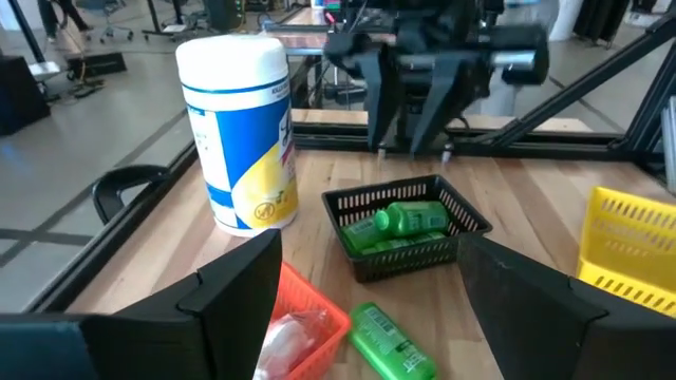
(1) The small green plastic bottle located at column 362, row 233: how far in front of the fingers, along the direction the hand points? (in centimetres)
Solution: That'd be 24.3 centimetres.
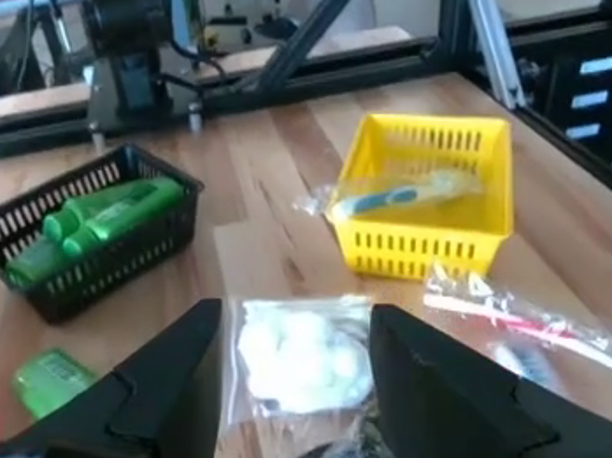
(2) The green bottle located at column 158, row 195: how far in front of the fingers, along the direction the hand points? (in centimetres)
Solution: That'd be 31.0 centimetres.
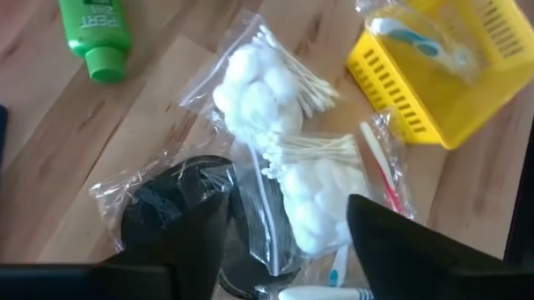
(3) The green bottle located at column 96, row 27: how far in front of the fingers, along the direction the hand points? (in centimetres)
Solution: That'd be 10.3 centimetres.
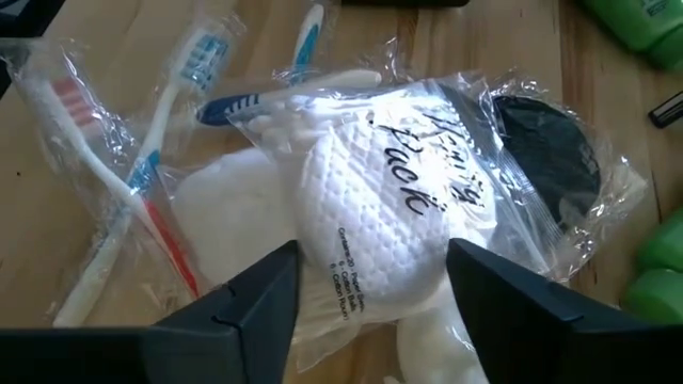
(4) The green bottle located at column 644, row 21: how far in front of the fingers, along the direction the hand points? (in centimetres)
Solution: That'd be 11.4 centimetres.
